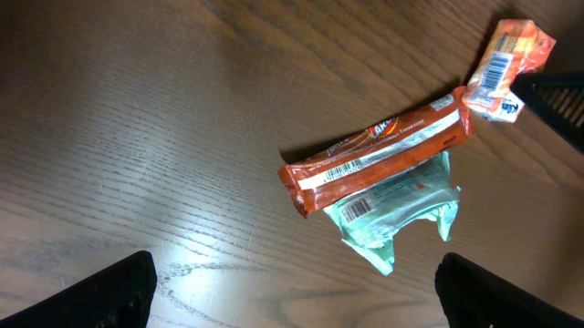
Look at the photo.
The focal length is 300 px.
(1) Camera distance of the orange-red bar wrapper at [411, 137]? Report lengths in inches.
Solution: 9.7 inches
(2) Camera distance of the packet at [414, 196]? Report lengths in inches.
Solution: 9.7 inches
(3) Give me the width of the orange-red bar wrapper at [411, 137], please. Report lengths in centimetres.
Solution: 4.4 centimetres
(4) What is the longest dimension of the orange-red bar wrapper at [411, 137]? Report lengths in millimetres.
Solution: 170 millimetres
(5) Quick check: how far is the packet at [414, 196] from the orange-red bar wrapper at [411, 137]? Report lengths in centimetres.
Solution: 4.9 centimetres
